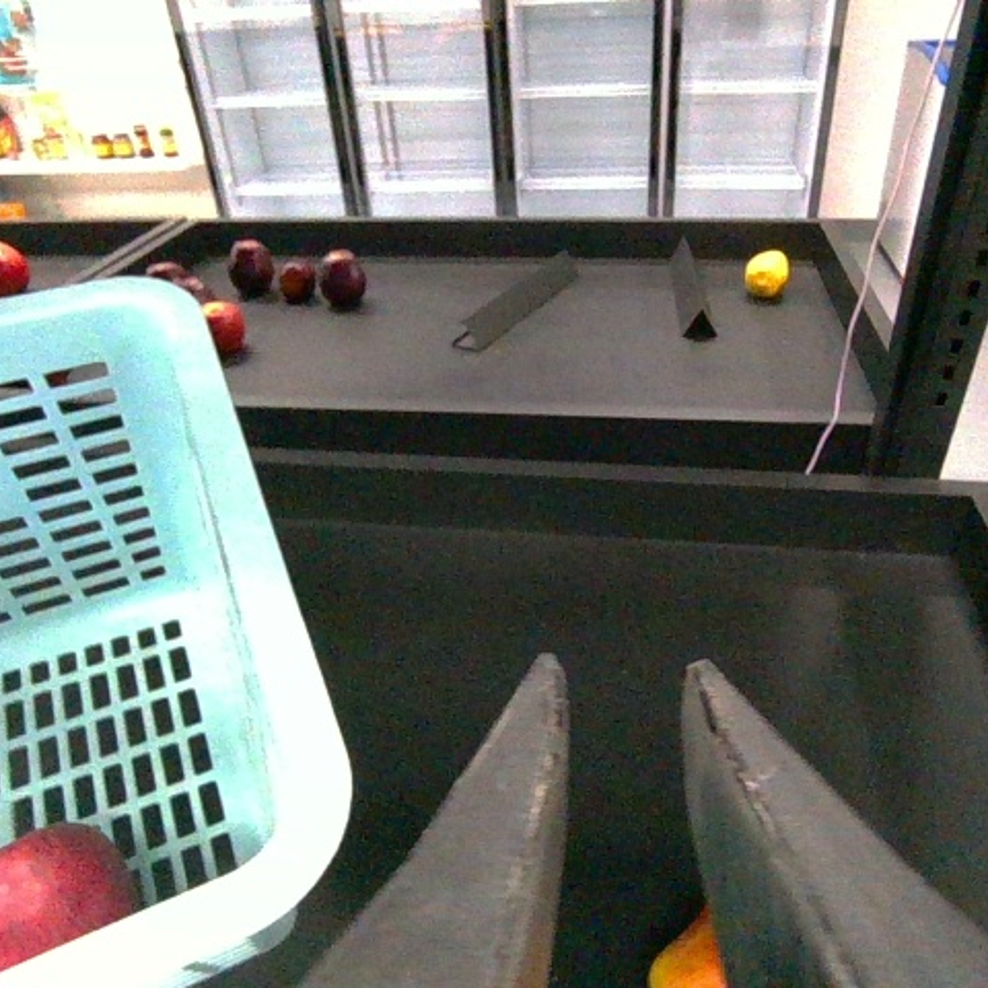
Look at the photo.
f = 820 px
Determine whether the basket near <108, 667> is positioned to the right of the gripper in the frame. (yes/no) no
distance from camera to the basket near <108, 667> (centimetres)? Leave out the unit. 43.1
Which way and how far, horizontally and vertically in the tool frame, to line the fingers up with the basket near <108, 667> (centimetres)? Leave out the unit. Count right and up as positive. [-24.5, -22.1]
